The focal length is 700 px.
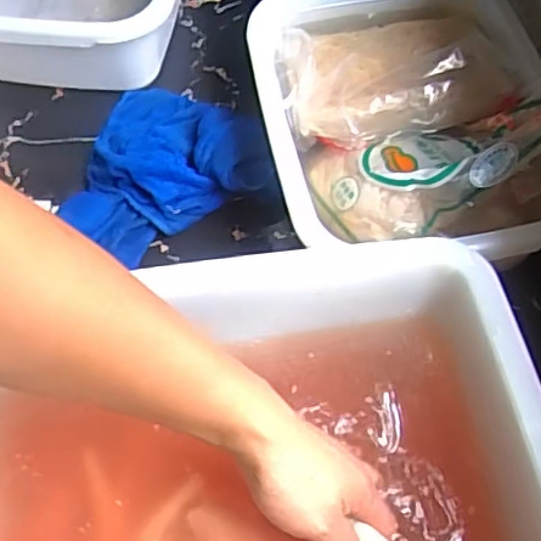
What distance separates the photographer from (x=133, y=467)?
0.479 metres

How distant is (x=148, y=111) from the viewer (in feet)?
2.286

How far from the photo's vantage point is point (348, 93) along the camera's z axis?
583mm

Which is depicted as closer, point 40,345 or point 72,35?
point 40,345

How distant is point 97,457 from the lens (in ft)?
1.582

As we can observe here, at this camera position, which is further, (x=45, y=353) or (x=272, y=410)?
(x=272, y=410)

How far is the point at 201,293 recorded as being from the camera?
46.4 centimetres

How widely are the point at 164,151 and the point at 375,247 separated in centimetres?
26.3

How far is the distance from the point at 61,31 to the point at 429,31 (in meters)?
0.325

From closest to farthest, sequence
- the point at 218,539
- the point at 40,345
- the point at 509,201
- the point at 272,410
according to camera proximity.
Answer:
the point at 40,345, the point at 272,410, the point at 218,539, the point at 509,201

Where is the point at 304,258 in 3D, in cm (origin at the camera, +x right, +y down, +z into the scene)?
(2.2, -0.8, 46.3)

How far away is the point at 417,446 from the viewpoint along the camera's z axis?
0.470 meters

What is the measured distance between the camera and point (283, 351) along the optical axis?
50.4 centimetres

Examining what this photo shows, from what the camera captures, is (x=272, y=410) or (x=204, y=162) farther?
(x=204, y=162)

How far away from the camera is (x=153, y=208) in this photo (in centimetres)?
63.8

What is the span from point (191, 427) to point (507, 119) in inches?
13.35

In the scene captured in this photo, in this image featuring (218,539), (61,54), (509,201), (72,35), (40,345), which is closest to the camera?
(40,345)

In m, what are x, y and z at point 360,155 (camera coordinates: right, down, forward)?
(0.073, -0.094, 0.570)

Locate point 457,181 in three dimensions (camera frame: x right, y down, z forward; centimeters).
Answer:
(14.1, -6.7, 52.8)

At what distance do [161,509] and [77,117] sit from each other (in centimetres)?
41.9

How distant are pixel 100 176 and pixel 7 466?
0.955ft

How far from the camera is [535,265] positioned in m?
0.589

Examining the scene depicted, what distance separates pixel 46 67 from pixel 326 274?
0.427 meters
